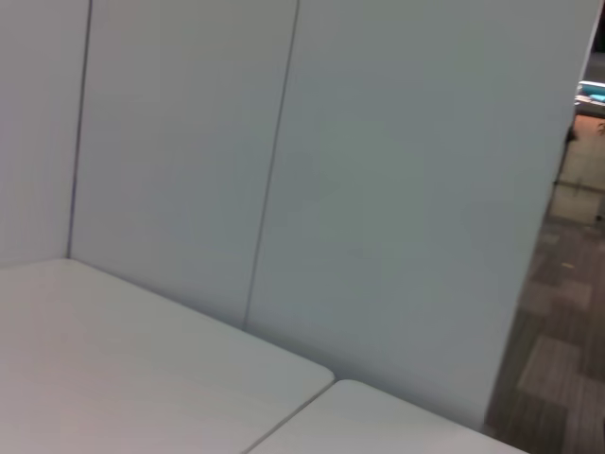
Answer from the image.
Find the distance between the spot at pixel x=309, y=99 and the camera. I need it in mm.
854 mm

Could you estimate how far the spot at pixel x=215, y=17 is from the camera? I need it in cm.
91.3 cm

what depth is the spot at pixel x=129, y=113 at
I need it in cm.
102.7 cm

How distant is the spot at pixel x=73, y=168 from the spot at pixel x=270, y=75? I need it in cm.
45.5 cm

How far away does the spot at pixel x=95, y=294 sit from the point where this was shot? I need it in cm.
99.1 cm

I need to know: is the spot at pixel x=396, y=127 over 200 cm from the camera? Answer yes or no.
No

